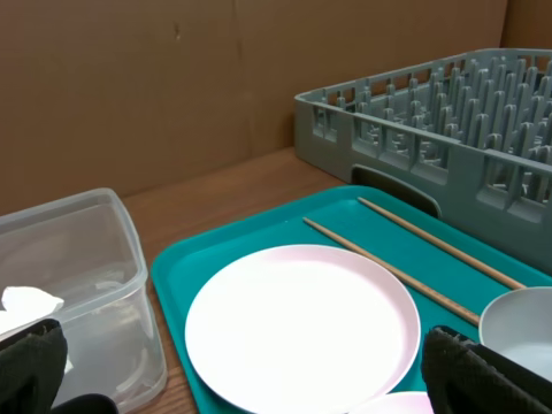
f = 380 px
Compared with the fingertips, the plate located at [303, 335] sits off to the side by 47 millimeters to the right.
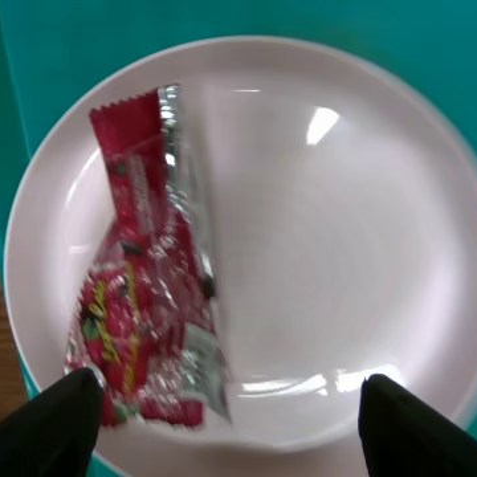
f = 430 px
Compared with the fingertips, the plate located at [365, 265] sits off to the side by 54 millimeters to the right.
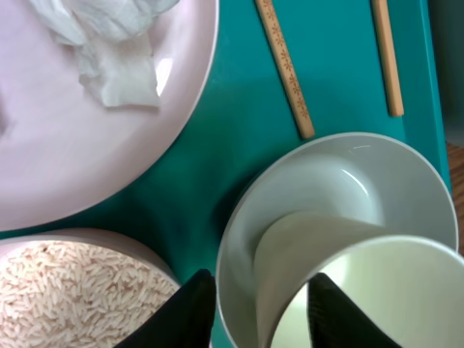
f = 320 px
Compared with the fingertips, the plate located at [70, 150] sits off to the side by 87 millimeters to the left.
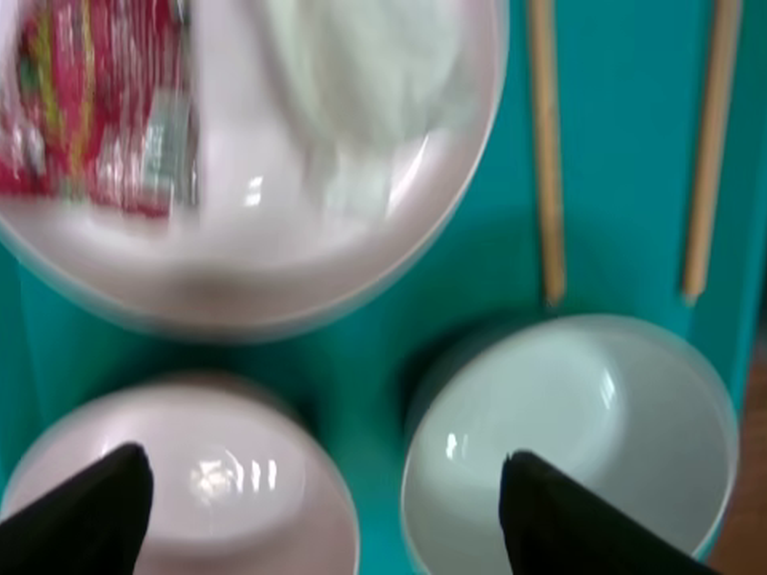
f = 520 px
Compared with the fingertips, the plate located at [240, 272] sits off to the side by 33 millimeters to the left.
